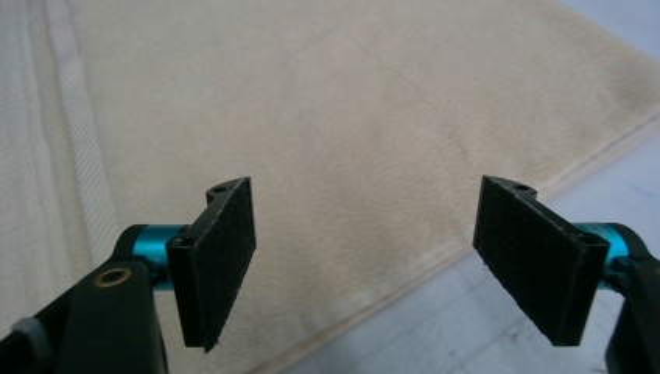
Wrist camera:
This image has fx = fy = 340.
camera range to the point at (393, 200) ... 16.7 cm.
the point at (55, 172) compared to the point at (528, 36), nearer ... The point at (55, 172).
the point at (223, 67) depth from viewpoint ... 21.4 cm.
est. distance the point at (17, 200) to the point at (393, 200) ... 18.3 cm.
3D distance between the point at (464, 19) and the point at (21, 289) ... 30.1 cm.
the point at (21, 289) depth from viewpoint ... 14.2 cm.
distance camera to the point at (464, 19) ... 24.5 cm.
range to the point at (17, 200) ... 16.3 cm.
